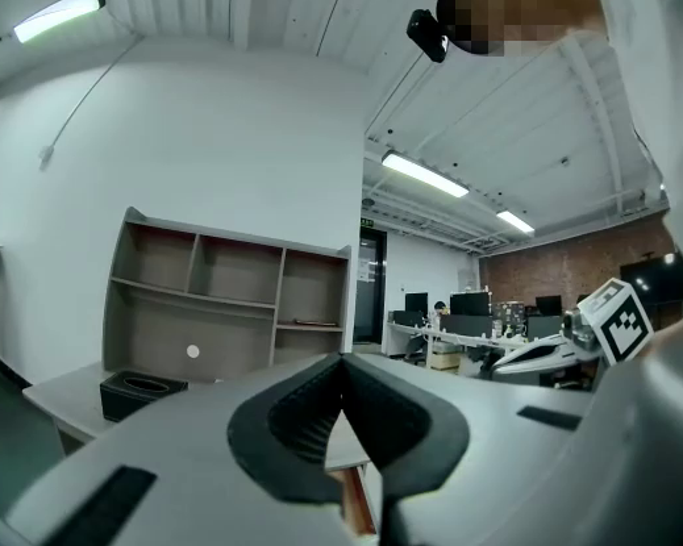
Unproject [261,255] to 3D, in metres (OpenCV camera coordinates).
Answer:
(-0.333, -0.068, 0.787)

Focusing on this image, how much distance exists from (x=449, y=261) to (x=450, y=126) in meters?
3.70

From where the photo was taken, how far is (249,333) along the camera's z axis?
73.8 centimetres

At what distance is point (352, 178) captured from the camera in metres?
0.99

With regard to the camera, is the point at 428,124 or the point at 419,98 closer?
the point at 419,98

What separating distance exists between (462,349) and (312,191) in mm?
3344

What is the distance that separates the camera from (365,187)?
2.74 m

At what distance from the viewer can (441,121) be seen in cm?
160.4

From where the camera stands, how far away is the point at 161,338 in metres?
0.60

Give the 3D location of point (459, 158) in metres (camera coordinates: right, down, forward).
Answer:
(1.543, -1.445, 2.093)

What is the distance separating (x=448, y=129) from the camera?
1.69 m

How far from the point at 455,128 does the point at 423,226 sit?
2.63 meters

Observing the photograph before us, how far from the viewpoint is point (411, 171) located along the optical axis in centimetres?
187.5

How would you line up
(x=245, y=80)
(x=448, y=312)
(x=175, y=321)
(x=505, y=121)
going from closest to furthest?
1. (x=175, y=321)
2. (x=245, y=80)
3. (x=505, y=121)
4. (x=448, y=312)

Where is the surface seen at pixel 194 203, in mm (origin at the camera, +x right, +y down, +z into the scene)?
(-628, -285, 694)

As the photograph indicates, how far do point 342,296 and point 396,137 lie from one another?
2.09 m

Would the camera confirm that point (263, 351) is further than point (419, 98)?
No

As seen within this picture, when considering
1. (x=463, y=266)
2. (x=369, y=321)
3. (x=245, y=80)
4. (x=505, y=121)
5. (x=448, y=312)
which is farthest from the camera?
(x=463, y=266)

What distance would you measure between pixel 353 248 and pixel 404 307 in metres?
3.58

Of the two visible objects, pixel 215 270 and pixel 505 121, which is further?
pixel 505 121

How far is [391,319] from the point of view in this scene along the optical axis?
4104mm

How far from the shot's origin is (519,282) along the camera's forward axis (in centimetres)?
404.1

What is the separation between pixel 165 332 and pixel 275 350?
450 mm
